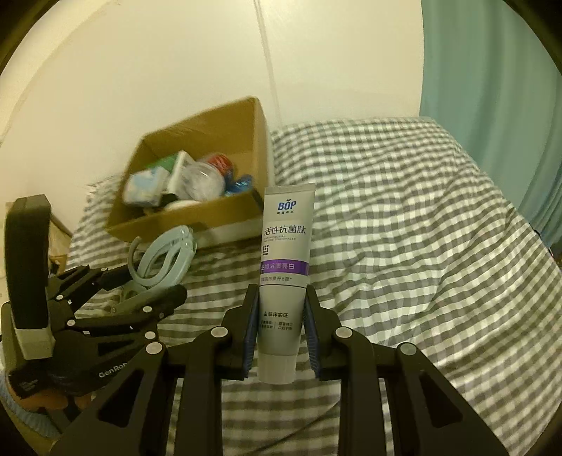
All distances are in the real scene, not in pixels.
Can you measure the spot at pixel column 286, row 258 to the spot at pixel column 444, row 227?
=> Around 23.4 centimetres
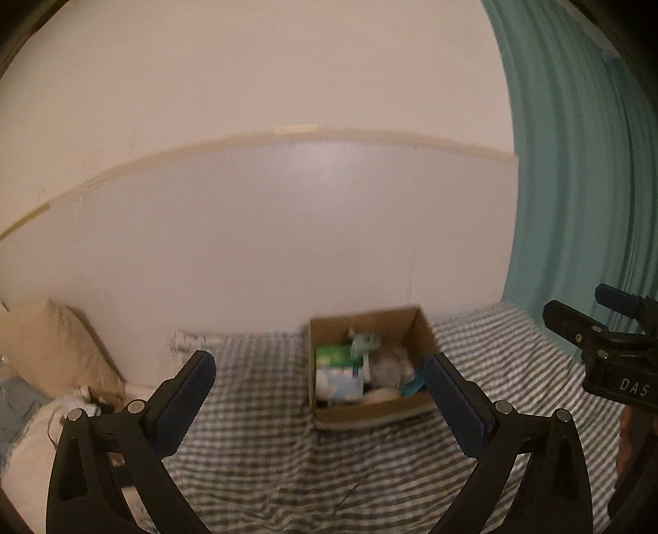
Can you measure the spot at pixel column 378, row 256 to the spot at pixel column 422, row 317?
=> Around 15.6 centimetres
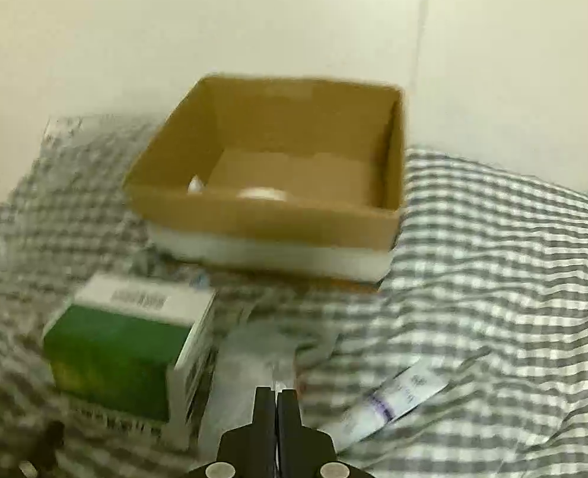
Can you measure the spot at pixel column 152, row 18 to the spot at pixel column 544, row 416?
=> Around 61.6 centimetres
